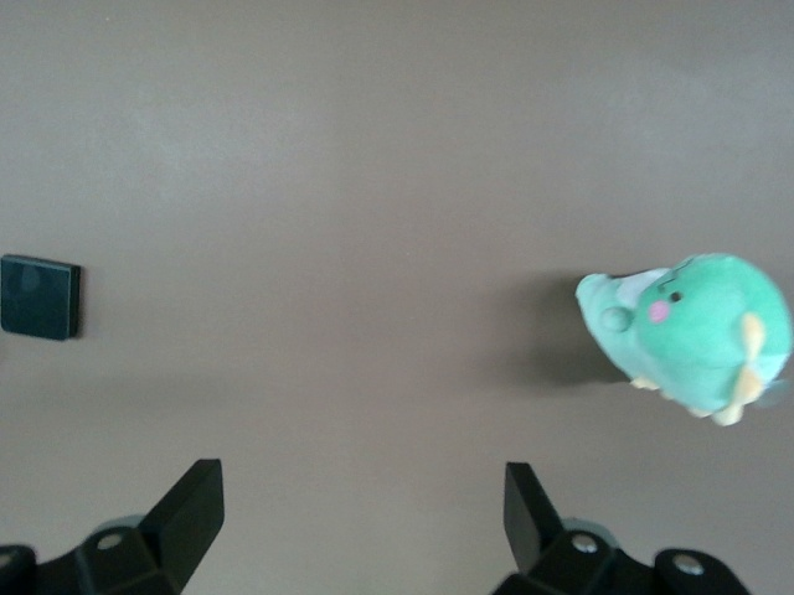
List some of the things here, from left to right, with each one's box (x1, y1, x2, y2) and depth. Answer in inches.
- black square box: [0, 255, 81, 341]; 19.9 in
- teal plush toy: [576, 254, 793, 425]; 13.7 in

